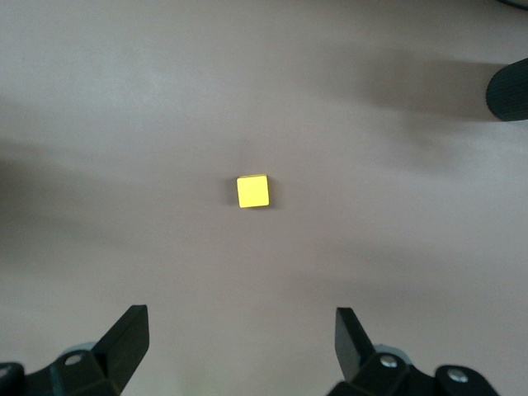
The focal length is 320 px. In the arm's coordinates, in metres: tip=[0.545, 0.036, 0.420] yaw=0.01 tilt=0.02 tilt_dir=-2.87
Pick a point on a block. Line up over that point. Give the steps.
Block: pixel (253, 194)
Where the gripper would land: (263, 203)
Gap right in the image ≈ -0.016 m
Gap up in the image ≈ 0.023 m
Image right, in the arm's axes = (cos(yaw), sin(yaw)) = (cos(0.01), sin(0.01)) = (1.000, 0.010)
Image up, in the arm's axes = (-sin(yaw), cos(yaw)) = (-0.010, 1.000)
Move = gap right × image right + gap up × image up = -0.016 × (1.000, 0.010) + 0.023 × (-0.010, 1.000) = (-0.016, 0.023) m
Goal = tip + move = (0.545, 0.036) + (-0.016, 0.023) = (0.529, 0.059) m
Distance to move = √((-0.016)² + 0.023²) = 0.028 m
Lined up to begin with (within 0.02 m)? 0.028 ≥ 0.02, so no
